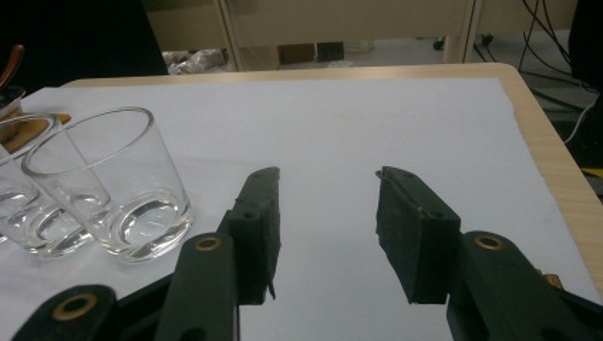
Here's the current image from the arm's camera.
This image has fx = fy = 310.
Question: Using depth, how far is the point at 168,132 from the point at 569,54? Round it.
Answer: 147 cm

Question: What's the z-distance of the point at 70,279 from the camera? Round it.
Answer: 21 cm

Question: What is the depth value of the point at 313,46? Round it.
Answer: 229 cm

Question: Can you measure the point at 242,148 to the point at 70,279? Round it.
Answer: 17 cm

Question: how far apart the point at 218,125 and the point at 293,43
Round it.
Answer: 145 cm

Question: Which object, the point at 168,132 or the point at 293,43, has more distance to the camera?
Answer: The point at 293,43

